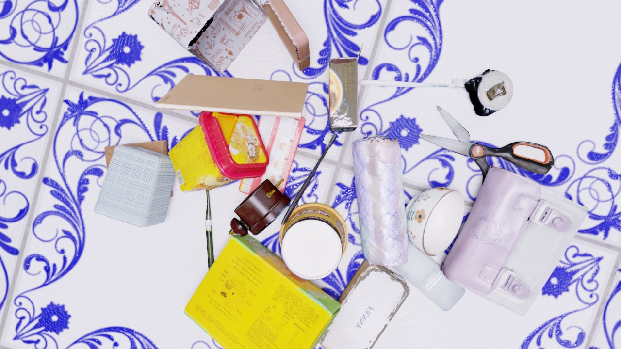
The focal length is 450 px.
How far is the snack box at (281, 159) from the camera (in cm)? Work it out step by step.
Edge pixels: (273, 116), (249, 193)
True size ~ 13.7 cm
Size in the image = sqrt((273 - 249)**2 + (193 - 116)**2) = 81 px
Depth = focal length * true size / size in the image = 450 * 13.7 / 81 = 76.1 cm
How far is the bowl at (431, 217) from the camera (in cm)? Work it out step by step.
Edge pixels: (435, 187), (435, 256)
True size ~ 11.1 cm
Size in the image = 256 - 187 = 69 px
Depth = focal length * true size / size in the image = 450 * 11.1 / 69 = 72.4 cm
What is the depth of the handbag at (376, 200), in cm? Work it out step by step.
Edge pixels: (376, 136), (385, 265)
True size ~ 20.5 cm
Size in the image = sqrt((385 - 376)**2 + (265 - 136)**2) = 129 px
Depth = focal length * true size / size in the image = 450 * 20.5 / 129 = 71.5 cm
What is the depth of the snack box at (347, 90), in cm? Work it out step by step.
Edge pixels: (344, 57), (341, 132)
True size ~ 11.9 cm
Size in the image = sqrt((344 - 341)**2 + (132 - 57)**2) = 75 px
Depth = focal length * true size / size in the image = 450 * 11.9 / 75 = 71.4 cm
